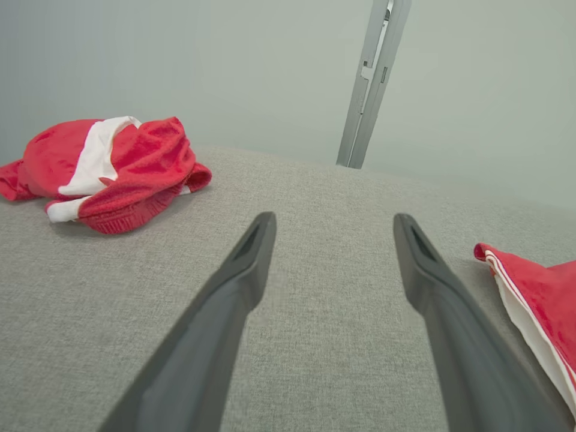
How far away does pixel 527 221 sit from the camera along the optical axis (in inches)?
15.31

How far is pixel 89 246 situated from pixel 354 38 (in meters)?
0.632

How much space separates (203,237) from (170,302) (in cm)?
7.0

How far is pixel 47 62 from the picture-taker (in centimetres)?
70.1

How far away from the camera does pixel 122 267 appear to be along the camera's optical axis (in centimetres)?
24.3

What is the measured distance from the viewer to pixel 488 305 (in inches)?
9.56

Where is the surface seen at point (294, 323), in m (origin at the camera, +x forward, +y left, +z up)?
(0.215, -0.005, -0.078)

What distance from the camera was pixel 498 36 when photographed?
1.888ft

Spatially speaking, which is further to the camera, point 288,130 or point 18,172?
point 288,130

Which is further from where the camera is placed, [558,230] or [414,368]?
[558,230]

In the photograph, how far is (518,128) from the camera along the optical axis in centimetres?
68.1

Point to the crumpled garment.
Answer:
(116, 168)

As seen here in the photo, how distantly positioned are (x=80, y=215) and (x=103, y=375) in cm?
12.8

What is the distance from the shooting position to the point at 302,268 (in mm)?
257

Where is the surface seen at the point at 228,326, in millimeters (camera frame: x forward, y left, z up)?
(74, 14, -27)

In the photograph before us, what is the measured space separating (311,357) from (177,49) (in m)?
0.711

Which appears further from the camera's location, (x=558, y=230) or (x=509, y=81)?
(x=509, y=81)

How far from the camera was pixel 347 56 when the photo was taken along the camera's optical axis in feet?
2.093
